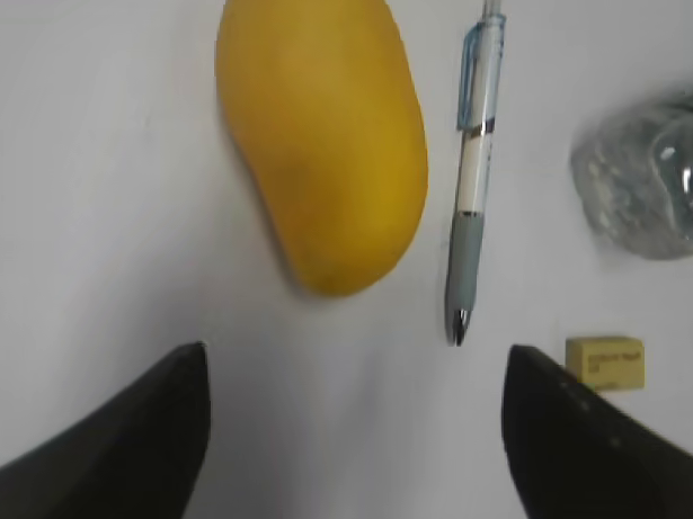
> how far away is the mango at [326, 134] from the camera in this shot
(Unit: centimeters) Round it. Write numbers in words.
seventeen centimetres
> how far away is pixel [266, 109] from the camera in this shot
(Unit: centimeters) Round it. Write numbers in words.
seventeen centimetres
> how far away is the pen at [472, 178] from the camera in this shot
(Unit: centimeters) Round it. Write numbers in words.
twenty-three centimetres
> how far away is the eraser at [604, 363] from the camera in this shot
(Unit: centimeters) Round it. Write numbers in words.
twenty-five centimetres
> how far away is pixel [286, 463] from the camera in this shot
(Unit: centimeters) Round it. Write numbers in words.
twenty-two centimetres
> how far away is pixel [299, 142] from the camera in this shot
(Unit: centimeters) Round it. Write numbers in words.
seventeen centimetres
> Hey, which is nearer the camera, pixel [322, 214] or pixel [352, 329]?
pixel [322, 214]
